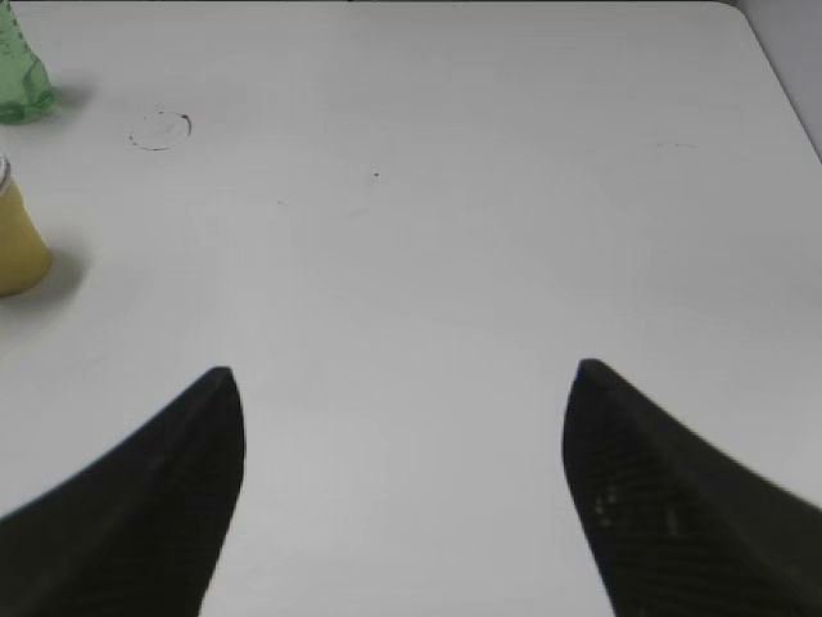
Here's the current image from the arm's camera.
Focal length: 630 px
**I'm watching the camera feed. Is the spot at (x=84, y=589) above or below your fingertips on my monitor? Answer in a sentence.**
In the image, the spot at (x=84, y=589) is below the fingertips.

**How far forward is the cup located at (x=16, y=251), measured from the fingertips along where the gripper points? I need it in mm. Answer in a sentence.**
In the gripper's forward direction, the gap from the tips to the cup located at (x=16, y=251) measures 286 mm.

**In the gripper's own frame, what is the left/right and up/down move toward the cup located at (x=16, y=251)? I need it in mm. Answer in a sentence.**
Move the gripper 245 mm to the left and 75 mm down.

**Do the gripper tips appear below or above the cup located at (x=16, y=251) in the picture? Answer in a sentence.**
In the picture, the gripper tips are below the cup located at (x=16, y=251).

